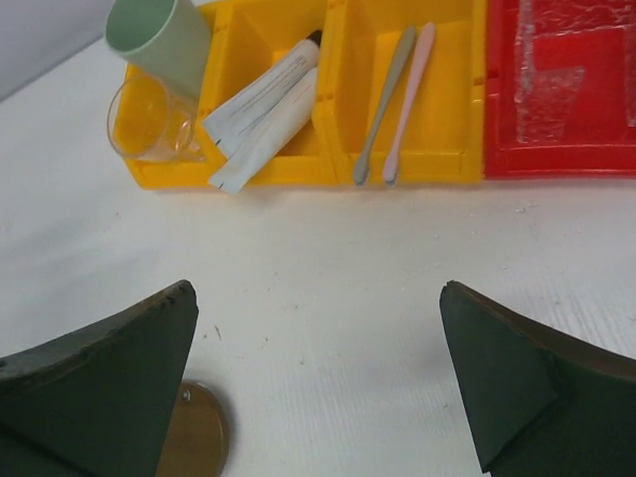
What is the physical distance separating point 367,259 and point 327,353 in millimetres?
91

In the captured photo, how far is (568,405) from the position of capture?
0.240ft

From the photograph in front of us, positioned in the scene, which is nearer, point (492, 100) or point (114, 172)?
point (492, 100)

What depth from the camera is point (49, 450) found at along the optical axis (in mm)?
70

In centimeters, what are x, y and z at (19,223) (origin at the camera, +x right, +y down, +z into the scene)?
(-42.7, -2.1, 59.8)

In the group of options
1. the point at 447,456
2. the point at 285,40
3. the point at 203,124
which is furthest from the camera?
the point at 285,40

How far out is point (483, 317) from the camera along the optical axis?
112mm

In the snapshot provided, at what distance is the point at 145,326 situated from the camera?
106 mm

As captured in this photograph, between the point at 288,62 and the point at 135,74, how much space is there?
17.3 cm

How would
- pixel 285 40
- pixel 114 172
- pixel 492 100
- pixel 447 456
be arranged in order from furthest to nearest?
pixel 114 172
pixel 285 40
pixel 447 456
pixel 492 100

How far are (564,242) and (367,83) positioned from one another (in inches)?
8.69

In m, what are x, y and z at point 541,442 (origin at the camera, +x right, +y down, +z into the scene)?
(0.045, 0.041, 0.082)

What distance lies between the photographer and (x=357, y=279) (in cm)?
37.4

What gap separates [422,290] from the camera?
1.142 ft

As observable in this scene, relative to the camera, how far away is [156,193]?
1.636 feet

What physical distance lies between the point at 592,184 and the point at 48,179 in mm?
655

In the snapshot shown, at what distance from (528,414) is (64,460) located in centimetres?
9.1

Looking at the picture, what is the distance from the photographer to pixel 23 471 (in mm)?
67

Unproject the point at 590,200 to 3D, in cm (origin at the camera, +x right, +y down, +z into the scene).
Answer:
(20.7, -2.9, 31.2)

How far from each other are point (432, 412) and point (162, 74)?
381mm

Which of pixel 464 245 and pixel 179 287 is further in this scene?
pixel 464 245

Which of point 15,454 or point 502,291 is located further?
point 502,291

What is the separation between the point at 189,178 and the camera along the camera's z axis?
0.437 metres
